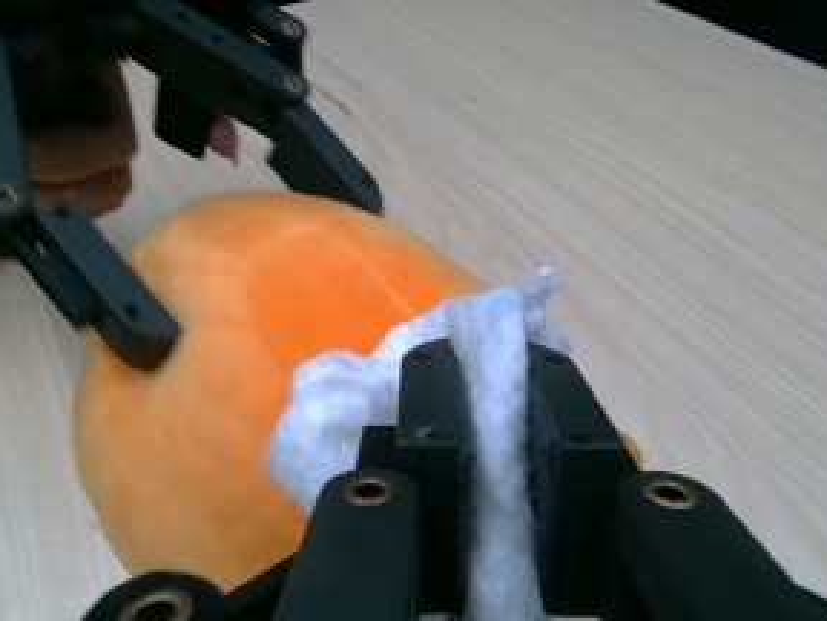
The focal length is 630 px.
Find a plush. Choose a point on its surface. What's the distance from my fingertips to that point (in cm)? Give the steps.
Where the fingertips would meet: at (467, 381), depth ≈ 11.2 cm
Plush: at (285, 277), depth ≈ 12.2 cm
Ahead = object depth - fingertip depth = 12.2 - 11.2 = 1.0 cm
Right of the fingertips ≈ -3.5 cm
Down from the fingertips ≈ -2.0 cm
Total distance = sqrt(ahead^2 + right^2 + down^2) = sqrt(1.0^2 + (-3.5)^2 + (-2.0)^2) = 4.2 cm
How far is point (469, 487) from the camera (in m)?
0.083
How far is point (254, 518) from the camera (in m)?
0.100
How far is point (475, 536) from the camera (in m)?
0.081
